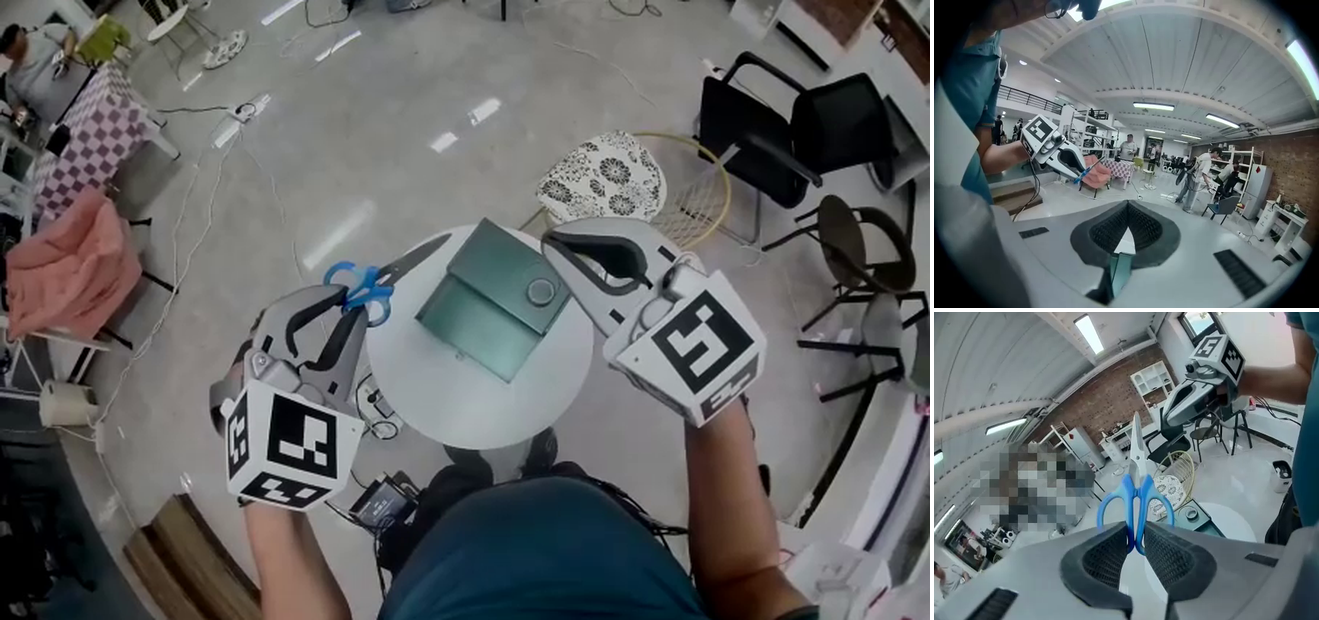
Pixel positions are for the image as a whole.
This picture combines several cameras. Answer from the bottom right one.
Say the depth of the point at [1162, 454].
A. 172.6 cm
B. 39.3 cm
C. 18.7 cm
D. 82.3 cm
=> A
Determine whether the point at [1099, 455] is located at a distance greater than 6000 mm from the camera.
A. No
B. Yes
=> A
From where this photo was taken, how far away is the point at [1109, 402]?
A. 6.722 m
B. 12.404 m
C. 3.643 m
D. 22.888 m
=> C
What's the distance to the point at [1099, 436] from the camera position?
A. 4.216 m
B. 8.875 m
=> A
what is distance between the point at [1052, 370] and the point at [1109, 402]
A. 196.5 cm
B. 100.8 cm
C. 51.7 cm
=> A
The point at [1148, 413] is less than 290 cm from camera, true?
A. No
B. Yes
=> A
